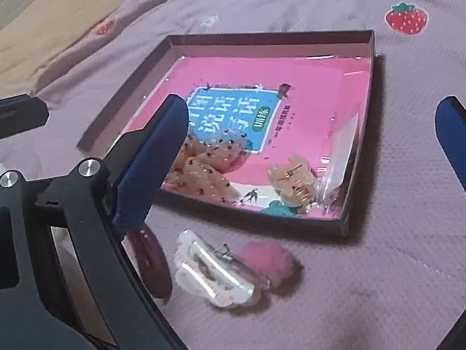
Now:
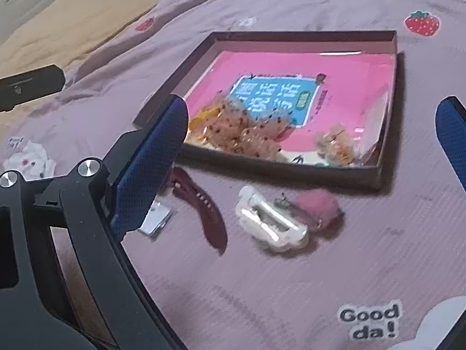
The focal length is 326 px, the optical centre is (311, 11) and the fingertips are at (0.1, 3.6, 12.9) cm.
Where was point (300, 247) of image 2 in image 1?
[249, 305]
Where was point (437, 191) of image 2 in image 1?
[418, 243]
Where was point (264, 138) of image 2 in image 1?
[209, 171]
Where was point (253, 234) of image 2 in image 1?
[192, 291]
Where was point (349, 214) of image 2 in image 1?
[310, 267]
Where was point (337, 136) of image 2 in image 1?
[294, 172]
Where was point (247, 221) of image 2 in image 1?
[184, 275]
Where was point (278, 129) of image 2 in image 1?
[228, 157]
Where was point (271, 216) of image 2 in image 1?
[213, 269]
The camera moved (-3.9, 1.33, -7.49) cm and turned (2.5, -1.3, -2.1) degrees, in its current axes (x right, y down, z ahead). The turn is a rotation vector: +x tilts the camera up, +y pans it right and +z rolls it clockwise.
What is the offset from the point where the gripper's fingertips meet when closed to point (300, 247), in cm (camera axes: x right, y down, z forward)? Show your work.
Match in image 1: (249, 305)
Lens distortion: too large to triangulate
Estimated depth ≈ 22.8 cm
Right of the camera ≈ -1.0 cm
Down from the camera ≈ 20.3 cm
From the fingertips = (right, down, depth) - fingertips = (-1.0, 20.3, 22.8) - (0.1, 3.6, 12.9) = (-1.1, 16.7, 9.9) cm
Is that point where the fingertips would close? no
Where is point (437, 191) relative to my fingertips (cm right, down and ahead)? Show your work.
Match in image 1: (418, 243)
Lens distortion: too large to triangulate
Estimated depth ≈ 24.9 cm
Right of the camera ≈ 11.5 cm
Down from the camera ≈ 16.5 cm
From the fingertips = (right, down, depth) - fingertips = (11.5, 16.5, 24.9) - (0.1, 3.6, 12.9) = (11.4, 12.9, 12.0) cm
Is that point where the fingertips would close? no
